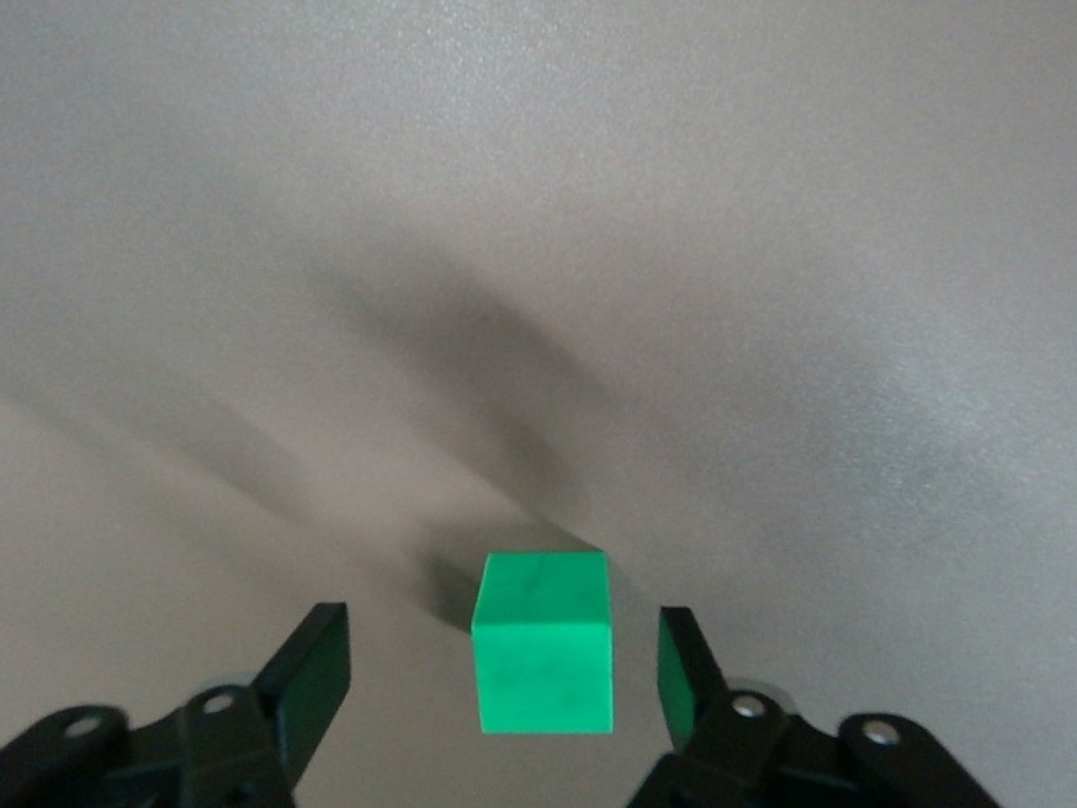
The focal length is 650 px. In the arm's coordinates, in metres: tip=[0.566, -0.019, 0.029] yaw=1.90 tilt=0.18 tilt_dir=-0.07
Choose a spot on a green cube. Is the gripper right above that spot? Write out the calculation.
Green cube: at (544, 621)
Where the gripper would land: (502, 657)
Gap right in the picture: about 0.012 m
Gap up in the picture: about 0.018 m
Picture right, in the arm's axes = (cos(yaw), sin(yaw)) = (cos(1.90), sin(1.90)) = (-0.323, 0.946)
Picture up, in the arm's axes = (-sin(yaw), cos(yaw)) = (-0.946, -0.323)
Move = gap right * picture right + gap up * picture up = 0.012 * (-0.323, 0.946) + 0.018 * (-0.946, -0.323) = (-0.021, 0.006) m
Goal = tip + move = (0.566, -0.019) + (-0.021, 0.006) = (0.545, -0.013) m
Length of the move = sqrt((-0.021)^2 + 0.006^2) = 0.022 m
Lined up (within 0.02 m)? 0.022 >= 0.02, so no
